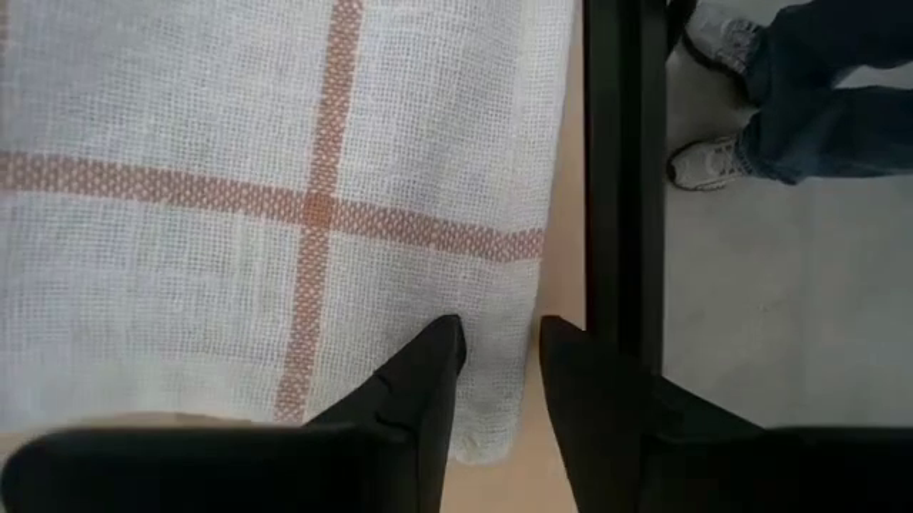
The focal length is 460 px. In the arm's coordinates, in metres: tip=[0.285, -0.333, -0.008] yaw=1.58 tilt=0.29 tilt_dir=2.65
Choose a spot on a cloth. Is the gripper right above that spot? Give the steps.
Cloth: pixel (277, 156)
Where the gripper would land: (503, 341)
Error right in the image: about -0.050 m
Error up in the image: about 0.042 m
Image right, in the arm's axes = (cos(yaw), sin(yaw)) = (cos(1.58), sin(1.58)) = (-0.009, 1.000)
Image up, in the arm's axes = (-sin(yaw), cos(yaw)) = (-1.000, -0.009)
Move = error right * image right + error up * image up = -0.050 * (-0.009, 1.000) + 0.042 * (-1.000, -0.009) = (-0.042, -0.050) m
New position = tip + move = (0.285, -0.333) + (-0.042, -0.050) = (0.243, -0.383) m
Distance to move = sqrt((-0.042)^2 + (-0.050)^2) = 0.065 m
Lined up (within 0.02 m)? 0.065 >= 0.02, so no
